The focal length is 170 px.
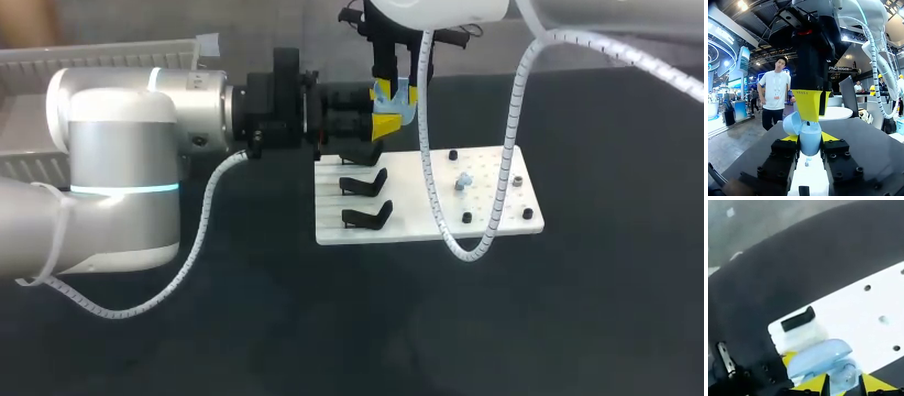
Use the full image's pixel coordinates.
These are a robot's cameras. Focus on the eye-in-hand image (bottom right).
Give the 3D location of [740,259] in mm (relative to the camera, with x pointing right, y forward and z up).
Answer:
(-159, 366, 90)

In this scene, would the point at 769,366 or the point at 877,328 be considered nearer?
the point at 769,366

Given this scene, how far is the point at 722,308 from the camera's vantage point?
1.156 feet

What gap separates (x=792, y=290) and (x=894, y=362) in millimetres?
231

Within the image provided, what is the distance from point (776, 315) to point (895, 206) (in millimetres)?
356

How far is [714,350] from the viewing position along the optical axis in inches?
13.39

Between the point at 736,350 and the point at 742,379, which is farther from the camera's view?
the point at 736,350

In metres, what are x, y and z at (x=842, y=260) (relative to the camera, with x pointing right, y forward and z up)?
(0.067, 0.307, 0.072)

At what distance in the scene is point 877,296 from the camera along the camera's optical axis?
27.1 cm

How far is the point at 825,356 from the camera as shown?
10.1cm

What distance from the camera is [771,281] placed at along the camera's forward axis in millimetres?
332

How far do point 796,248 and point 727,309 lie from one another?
200mm

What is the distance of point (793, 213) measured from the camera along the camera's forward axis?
1.24m

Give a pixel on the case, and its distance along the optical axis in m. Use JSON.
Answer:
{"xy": [822, 356], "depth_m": 0.102}

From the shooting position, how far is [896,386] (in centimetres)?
23.6

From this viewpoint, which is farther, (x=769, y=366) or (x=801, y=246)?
(x=801, y=246)

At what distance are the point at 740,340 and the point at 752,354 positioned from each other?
3.9 cm

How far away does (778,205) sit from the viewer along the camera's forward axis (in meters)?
1.30
